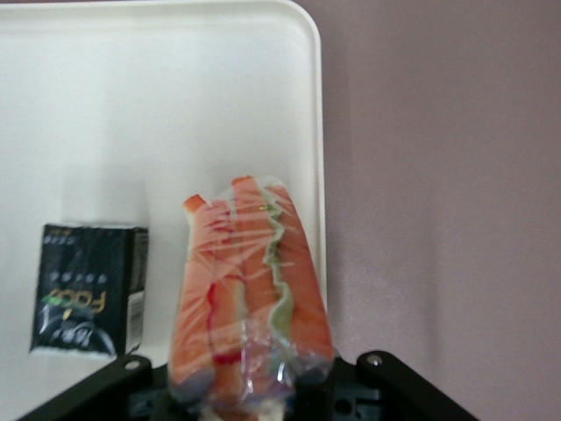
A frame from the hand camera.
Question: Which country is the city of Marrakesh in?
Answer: Marrakesh is in Morocco.

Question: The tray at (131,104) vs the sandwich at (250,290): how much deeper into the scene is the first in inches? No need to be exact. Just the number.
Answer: 5

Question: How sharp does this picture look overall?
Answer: Slightly soft and a bit blurry

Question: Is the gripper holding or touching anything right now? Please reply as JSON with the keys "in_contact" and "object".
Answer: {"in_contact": true, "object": "sandwich in clear plastic wrap"}

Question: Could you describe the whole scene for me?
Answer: A white tray with rounded corners sits on a plain, dull pinkish-mauve surface. On the left of the tray is a small black packet with gold lettering, and near the tray's right side is an orange-toned sandwich in clear plastic. Black gripper parts reach in from the bottom edge of the view.

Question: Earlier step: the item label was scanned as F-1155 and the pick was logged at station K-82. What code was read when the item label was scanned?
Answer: F-1155

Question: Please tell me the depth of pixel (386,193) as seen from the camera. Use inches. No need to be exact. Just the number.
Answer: 9

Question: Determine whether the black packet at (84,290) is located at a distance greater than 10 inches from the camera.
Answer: no

